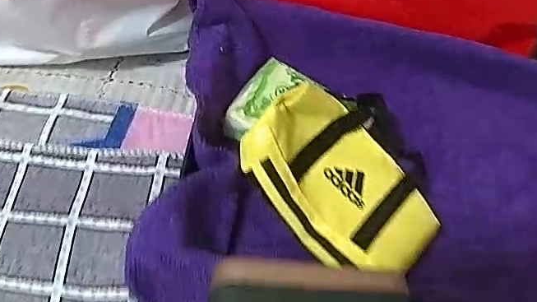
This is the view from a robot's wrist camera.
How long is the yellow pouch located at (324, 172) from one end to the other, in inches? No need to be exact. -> 4
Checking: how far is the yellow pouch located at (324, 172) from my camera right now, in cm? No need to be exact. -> 25
